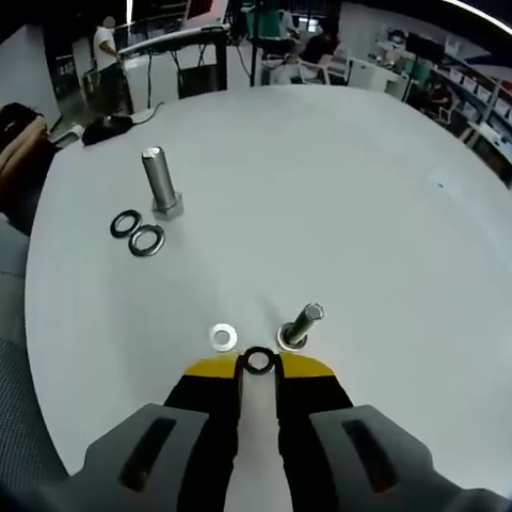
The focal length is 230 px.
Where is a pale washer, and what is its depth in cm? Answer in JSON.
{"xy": [224, 337], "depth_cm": 14.8}
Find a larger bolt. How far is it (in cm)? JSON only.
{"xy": [160, 184], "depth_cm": 17.6}
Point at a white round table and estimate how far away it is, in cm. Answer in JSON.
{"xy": [405, 213], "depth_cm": 22.3}
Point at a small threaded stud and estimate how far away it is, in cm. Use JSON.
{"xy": [300, 325], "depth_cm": 10.9}
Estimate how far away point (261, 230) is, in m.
0.20
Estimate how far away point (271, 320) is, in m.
0.16
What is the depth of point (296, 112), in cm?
36.9
